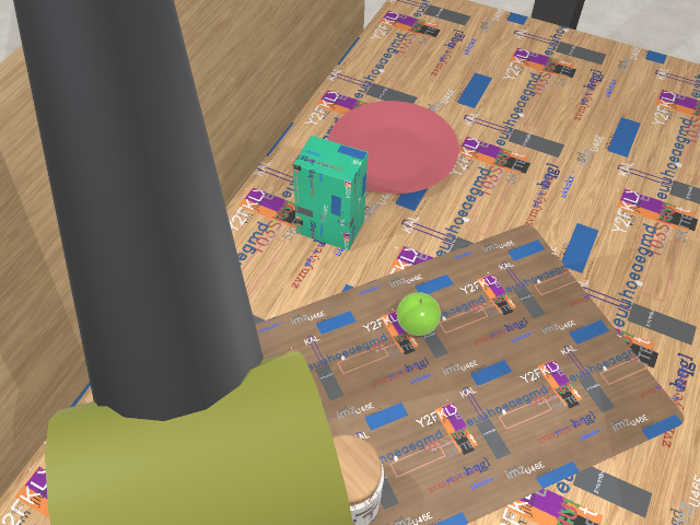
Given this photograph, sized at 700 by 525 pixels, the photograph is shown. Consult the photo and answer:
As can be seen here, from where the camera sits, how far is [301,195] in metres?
1.144

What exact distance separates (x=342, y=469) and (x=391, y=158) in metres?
0.620

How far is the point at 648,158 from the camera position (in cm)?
134.2

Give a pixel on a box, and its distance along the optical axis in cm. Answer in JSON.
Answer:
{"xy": [329, 191], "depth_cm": 111.2}

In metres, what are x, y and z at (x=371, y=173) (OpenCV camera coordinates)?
(0.036, -0.153, 1.303)

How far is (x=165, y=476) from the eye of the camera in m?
0.271

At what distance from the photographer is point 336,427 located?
1024 millimetres

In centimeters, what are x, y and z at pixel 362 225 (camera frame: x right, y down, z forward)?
(2.0, -6.0, 123.8)

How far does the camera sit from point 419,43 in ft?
5.001

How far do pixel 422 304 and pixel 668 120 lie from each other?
652 mm

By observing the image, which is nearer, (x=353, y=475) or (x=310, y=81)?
(x=353, y=475)

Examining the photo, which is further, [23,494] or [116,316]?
[23,494]

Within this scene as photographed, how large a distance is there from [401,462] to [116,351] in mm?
757

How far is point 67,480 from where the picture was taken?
0.881 ft

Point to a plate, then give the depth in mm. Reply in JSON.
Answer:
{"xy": [399, 144], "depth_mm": 1345}

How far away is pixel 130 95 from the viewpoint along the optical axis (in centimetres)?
31.4

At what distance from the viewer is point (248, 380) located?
11.90 inches

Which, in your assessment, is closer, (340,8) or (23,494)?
(23,494)

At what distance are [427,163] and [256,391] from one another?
106.1 centimetres
